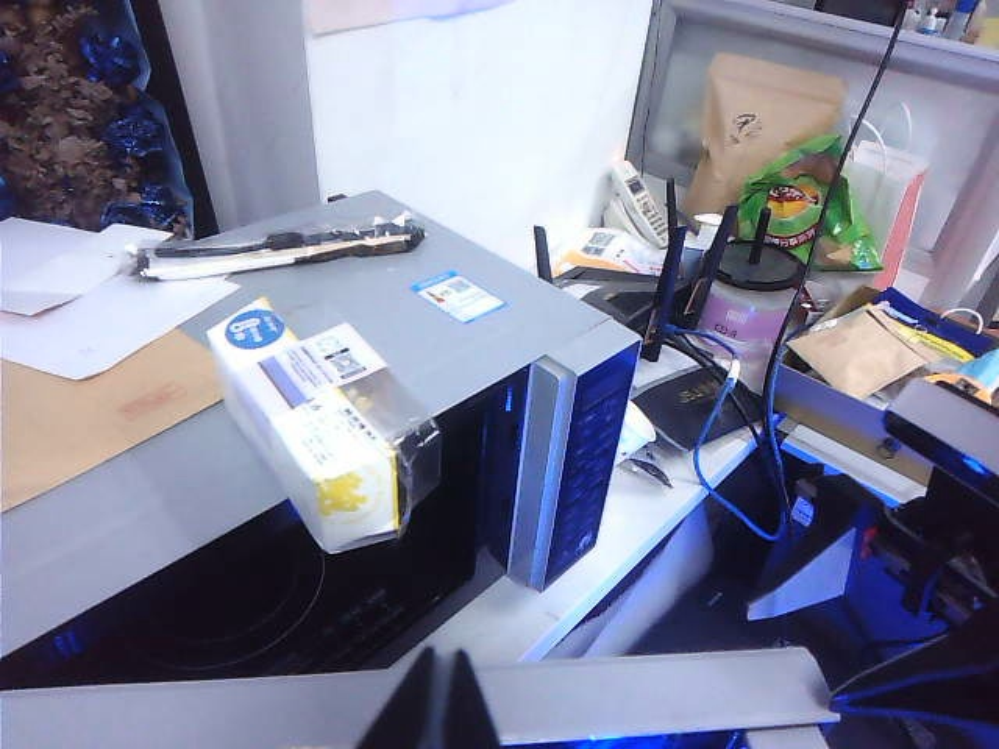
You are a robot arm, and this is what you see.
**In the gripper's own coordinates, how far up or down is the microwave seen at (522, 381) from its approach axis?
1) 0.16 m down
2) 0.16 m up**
1) 0.16 m down

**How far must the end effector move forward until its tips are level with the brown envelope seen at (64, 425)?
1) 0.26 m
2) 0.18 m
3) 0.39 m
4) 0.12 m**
1) 0.26 m

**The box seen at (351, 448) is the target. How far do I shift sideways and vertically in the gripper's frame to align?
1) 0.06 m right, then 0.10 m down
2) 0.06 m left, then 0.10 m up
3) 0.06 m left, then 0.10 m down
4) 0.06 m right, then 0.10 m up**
3) 0.06 m left, then 0.10 m down

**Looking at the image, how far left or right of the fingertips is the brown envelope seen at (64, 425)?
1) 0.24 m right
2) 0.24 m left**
2) 0.24 m left

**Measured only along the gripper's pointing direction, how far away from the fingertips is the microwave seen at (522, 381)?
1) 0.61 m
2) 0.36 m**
2) 0.36 m

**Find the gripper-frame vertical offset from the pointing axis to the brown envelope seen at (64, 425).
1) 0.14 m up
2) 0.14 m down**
2) 0.14 m down

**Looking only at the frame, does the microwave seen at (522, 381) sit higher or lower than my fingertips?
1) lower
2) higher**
2) higher

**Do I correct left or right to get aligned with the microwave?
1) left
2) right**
2) right

